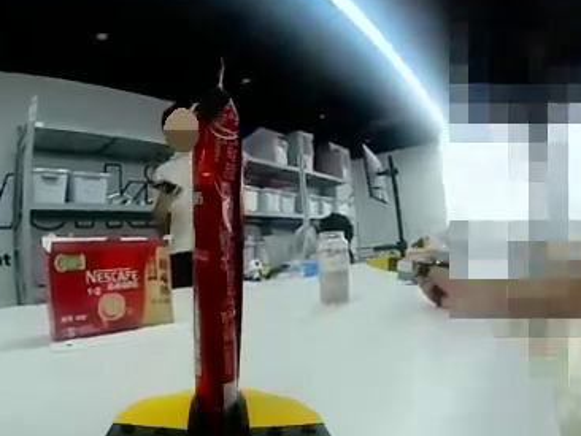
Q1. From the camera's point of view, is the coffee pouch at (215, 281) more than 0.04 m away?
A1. Yes.

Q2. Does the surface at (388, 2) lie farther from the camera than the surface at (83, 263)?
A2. Yes.

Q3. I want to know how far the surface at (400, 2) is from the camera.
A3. Approx. 2.40 m.

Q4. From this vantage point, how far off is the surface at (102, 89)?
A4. Approx. 2.68 m.

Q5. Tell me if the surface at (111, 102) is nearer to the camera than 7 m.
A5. Yes.

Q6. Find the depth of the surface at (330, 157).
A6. Approx. 5.11 m.

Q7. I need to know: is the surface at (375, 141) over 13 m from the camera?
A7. No.

